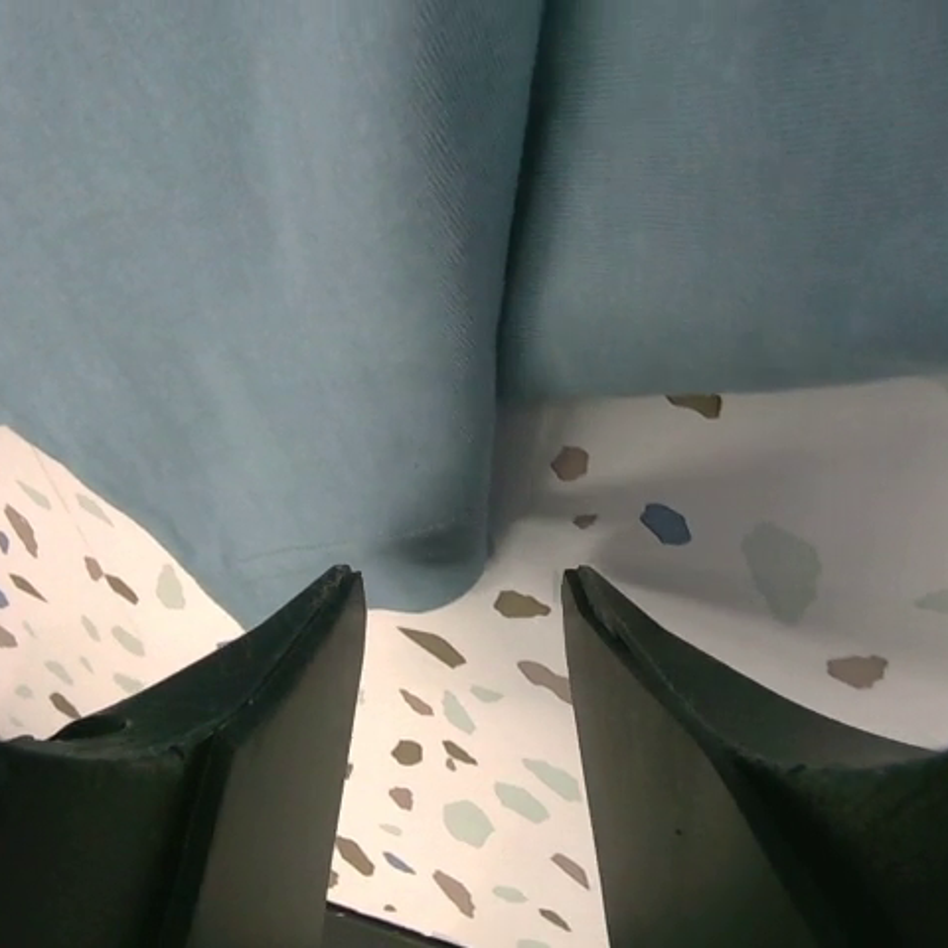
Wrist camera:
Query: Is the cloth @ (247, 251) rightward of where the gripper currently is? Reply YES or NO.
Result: NO
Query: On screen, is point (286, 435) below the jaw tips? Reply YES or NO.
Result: NO
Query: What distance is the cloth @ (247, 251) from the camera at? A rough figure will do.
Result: approx. 14 cm
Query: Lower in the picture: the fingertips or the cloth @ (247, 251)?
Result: the fingertips
